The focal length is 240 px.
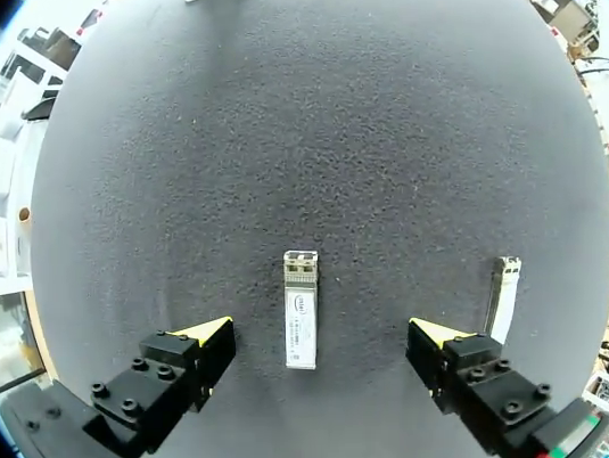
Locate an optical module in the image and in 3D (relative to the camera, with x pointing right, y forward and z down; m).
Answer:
(301,325), at (-0.002, 0.100, 0.042)

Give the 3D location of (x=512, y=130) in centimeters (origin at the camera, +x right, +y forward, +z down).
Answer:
(13.0, 9.9, -6.4)

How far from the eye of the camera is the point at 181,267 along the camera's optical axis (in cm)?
11.1

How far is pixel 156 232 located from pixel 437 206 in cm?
14.6

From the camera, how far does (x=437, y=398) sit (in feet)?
0.217

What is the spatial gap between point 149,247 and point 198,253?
0.034 meters

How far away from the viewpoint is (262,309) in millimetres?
106

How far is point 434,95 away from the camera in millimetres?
105

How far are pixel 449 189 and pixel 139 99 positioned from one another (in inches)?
8.07

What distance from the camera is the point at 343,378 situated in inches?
3.95

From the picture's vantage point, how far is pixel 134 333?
4.42 inches

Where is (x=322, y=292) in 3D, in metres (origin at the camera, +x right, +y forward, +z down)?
(0.008, 0.105, 0.028)

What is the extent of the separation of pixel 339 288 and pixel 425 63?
0.140m

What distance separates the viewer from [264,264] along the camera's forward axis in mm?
108

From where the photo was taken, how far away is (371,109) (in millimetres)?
107
